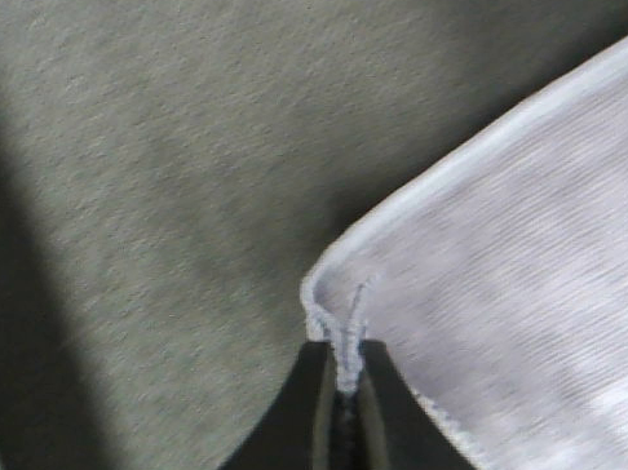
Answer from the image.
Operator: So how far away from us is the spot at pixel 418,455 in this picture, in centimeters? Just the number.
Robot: 8.0
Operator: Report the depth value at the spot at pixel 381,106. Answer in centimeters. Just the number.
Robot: 15.5
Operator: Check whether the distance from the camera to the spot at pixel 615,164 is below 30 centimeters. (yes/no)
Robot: yes
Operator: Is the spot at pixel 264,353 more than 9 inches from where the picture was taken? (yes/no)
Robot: no
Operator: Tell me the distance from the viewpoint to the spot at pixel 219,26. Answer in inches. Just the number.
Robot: 6.3
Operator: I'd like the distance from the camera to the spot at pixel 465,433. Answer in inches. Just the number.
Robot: 6.5
